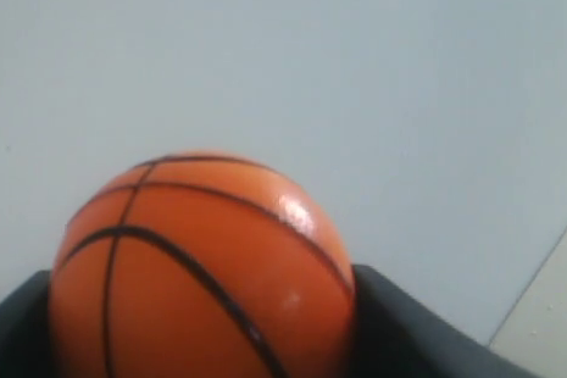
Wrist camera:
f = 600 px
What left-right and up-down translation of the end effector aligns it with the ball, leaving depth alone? left 0.2 centimeters, up 1.5 centimeters
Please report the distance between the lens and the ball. roughly 10.5 centimeters
